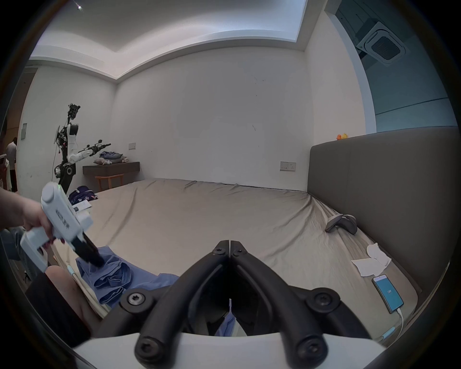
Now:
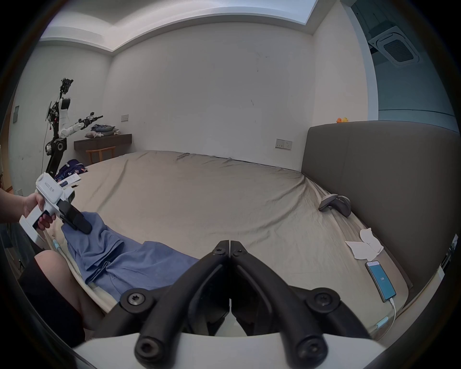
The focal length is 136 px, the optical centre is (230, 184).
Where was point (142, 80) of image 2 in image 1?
[147, 109]
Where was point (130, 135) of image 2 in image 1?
[138, 163]
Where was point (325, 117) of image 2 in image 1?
[325, 135]
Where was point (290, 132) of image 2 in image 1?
[293, 154]
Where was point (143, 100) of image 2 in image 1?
[149, 128]
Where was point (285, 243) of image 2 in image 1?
[292, 269]
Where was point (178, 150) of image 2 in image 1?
[185, 178]
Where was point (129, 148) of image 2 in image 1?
[137, 175]
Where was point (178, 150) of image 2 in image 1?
[186, 177]
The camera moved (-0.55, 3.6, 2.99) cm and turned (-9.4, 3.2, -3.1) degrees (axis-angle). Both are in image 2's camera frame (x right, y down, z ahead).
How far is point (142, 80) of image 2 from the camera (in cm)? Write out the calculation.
Same point in image 1: (147, 109)
Lens distortion: too large to triangulate
Depth ≈ 122.8 cm
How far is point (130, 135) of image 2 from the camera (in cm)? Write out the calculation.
Same point in image 1: (138, 163)
Lens distortion: too large to triangulate
Depth ≈ 150.8 cm
